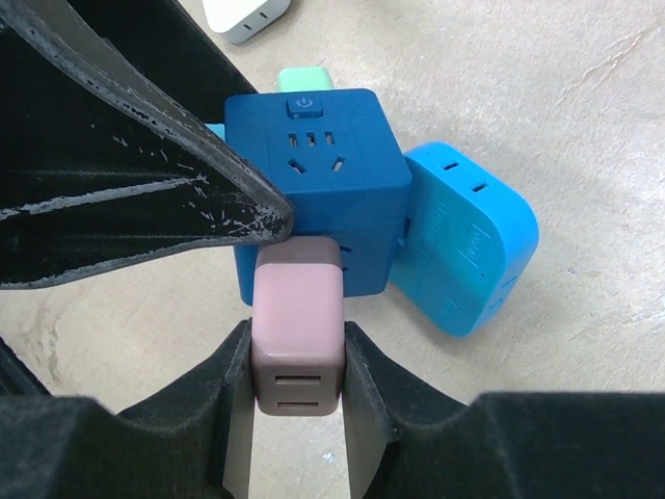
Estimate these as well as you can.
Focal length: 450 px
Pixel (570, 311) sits 186 mm from the camera.
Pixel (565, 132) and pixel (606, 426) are 192 mm apart.
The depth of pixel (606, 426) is 34 mm.
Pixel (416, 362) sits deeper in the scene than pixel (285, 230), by 75 mm.
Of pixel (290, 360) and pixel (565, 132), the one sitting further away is pixel (565, 132).
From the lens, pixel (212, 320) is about 262 mm away.
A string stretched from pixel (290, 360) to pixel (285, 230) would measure 39 mm.
